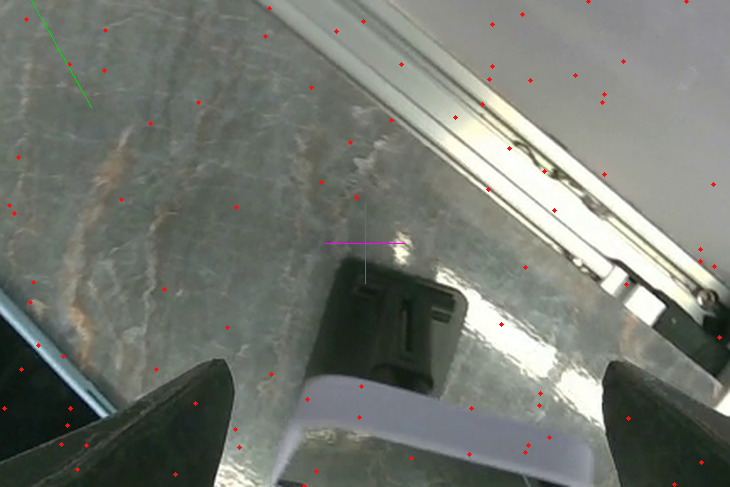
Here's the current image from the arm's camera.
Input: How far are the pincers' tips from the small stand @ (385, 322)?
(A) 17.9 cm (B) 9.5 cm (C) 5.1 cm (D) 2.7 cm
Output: (A)
